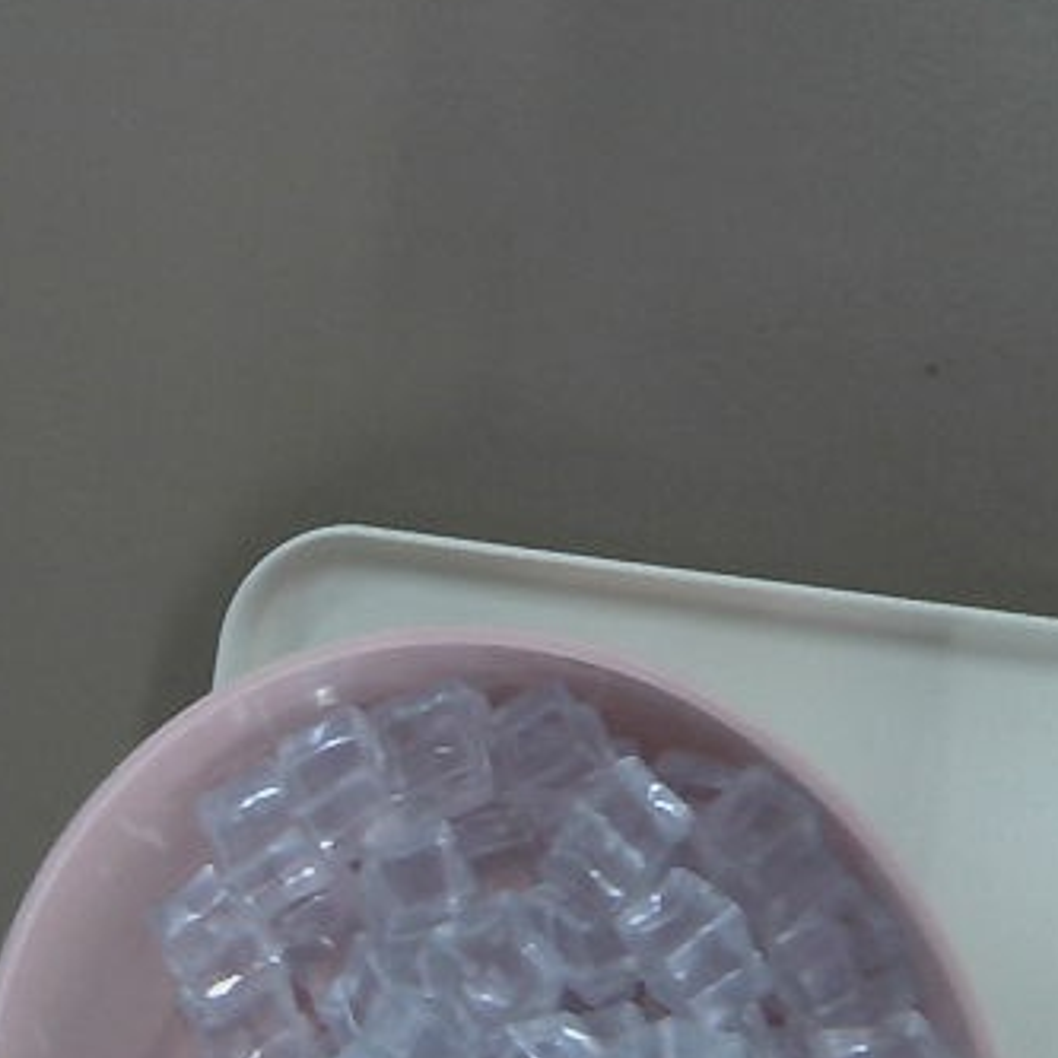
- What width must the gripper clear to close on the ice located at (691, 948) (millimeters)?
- 24 millimeters
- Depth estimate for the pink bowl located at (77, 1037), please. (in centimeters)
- 30.9 centimeters
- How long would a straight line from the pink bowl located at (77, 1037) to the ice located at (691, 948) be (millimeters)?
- 131 millimeters
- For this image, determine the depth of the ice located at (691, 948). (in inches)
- 11.8 inches
